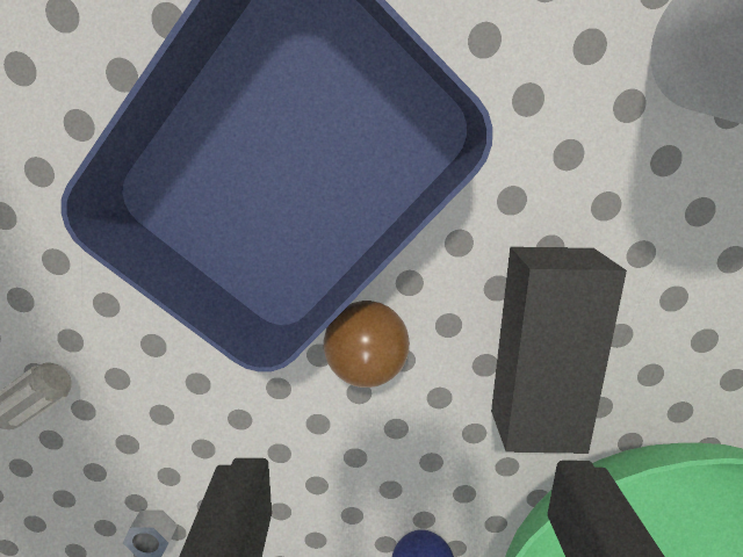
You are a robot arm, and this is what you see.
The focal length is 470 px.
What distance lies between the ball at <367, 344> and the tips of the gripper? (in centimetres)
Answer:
12.3 cm
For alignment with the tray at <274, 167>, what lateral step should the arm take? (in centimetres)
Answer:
left: 5.2 cm
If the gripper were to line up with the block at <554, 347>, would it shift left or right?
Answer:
right
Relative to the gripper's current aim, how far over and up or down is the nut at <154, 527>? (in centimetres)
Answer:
left: 14.0 cm, down: 17.5 cm
